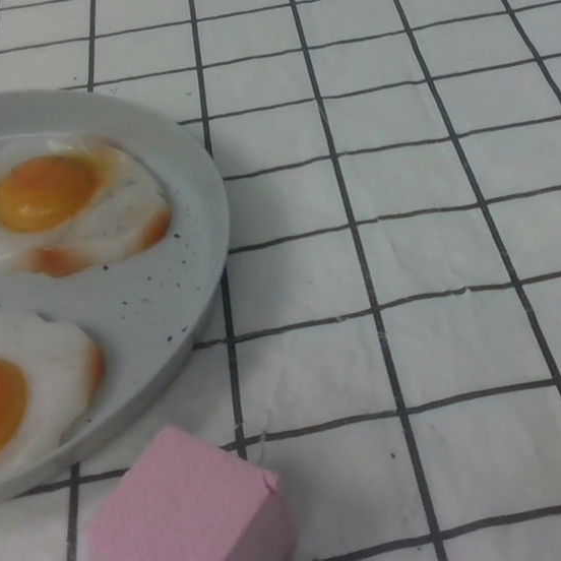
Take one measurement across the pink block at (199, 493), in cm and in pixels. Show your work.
Actual span ≈ 4.1 cm
Opposite edges: (111, 493), (282, 493)
Apparent span = 282 - 111 = 171 px
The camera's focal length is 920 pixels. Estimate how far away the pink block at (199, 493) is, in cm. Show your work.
Depth = focal length · actual span / apparent span = 920 · 4.1 / 171 = 22.1 cm
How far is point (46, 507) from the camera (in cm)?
25.8
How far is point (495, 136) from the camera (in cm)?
35.8
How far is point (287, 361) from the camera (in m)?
0.288
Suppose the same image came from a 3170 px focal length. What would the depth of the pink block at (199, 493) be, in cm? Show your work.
Depth = focal length · actual span / apparent span = 3170 · 4.1 / 171 = 76.0 cm
